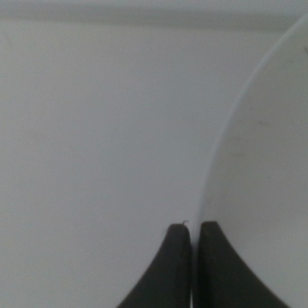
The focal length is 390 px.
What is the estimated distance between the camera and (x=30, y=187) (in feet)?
0.696

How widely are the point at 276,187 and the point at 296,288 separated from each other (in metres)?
0.041

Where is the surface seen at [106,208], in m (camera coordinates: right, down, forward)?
(-0.026, 0.030, 0.215)

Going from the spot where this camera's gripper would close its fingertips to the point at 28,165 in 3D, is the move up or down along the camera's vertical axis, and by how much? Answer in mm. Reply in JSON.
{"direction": "up", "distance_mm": 25}

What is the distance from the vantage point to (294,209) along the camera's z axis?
0.144m

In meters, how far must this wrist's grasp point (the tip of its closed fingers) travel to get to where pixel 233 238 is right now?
0.032

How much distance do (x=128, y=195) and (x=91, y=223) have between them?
2.5 cm

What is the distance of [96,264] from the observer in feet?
0.697

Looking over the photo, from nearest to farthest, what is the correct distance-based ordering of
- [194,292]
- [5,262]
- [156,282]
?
[156,282] → [194,292] → [5,262]

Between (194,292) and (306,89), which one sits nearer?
(194,292)

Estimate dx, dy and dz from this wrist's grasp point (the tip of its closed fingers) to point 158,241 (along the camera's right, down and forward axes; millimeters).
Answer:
(-10, 18, 97)

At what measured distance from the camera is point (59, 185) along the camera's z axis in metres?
0.214

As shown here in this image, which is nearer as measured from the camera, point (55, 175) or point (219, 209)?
point (219, 209)

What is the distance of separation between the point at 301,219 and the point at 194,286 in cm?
5.5

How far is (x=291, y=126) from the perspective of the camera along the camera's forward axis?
0.466 feet

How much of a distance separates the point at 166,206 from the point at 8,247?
8.5cm

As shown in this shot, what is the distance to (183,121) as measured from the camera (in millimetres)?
223

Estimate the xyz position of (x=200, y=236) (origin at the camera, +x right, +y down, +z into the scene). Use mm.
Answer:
(13, 23, 106)

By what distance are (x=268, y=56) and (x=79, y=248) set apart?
15.5cm

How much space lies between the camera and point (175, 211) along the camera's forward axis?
21.9 centimetres

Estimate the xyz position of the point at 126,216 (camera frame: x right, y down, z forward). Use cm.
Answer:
(-1.5, 3.5, 21.6)

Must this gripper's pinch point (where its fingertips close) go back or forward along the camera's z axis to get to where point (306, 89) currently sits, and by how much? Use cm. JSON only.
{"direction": "forward", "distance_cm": 2.3}

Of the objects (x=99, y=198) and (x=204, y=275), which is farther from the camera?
(x=99, y=198)

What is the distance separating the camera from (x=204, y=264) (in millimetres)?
96

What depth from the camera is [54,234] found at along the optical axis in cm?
21.1

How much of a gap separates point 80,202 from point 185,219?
5.8cm

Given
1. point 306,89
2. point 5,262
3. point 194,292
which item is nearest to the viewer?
point 194,292
